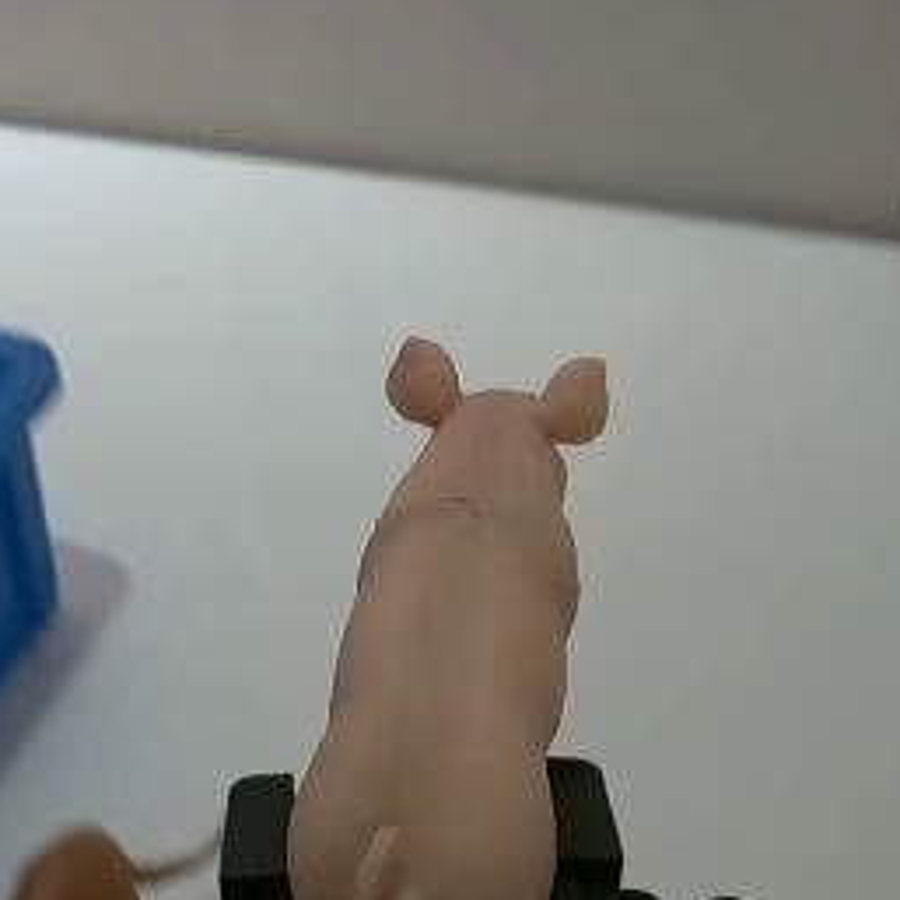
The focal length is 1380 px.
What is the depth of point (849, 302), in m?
0.450
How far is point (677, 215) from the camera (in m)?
0.513
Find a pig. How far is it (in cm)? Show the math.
Pixel: (425, 803)
Opposite edges: (335, 682), (559, 719)
Span in pixels = √((559 − 335)² + (719 − 682)²) = 227 px
Physical span ≈ 2.7 cm
Distance = focal length × physical span / span in pixels = 1380 × 2.7 / 227 = 16.4 cm
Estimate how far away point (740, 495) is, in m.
0.382
